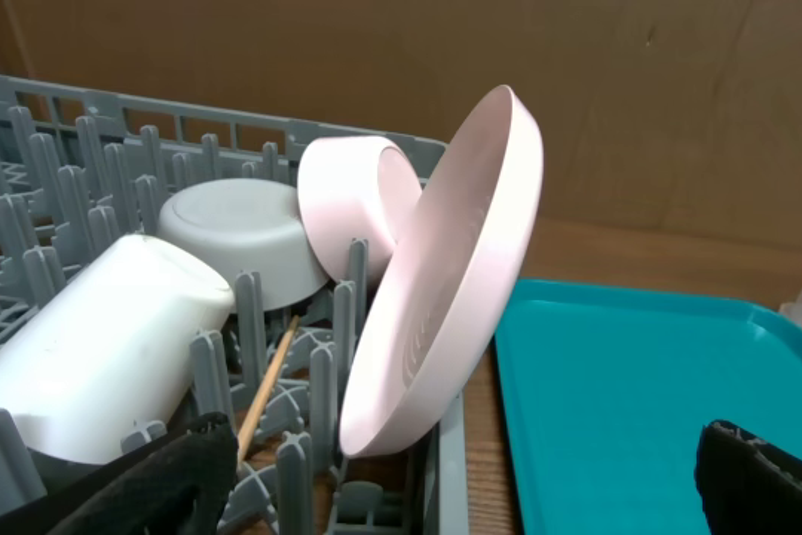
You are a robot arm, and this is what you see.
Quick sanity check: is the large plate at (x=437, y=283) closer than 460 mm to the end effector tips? Yes
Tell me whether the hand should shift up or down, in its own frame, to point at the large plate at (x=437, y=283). Down
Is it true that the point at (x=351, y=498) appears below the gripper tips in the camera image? Yes
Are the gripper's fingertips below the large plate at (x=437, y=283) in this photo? Yes
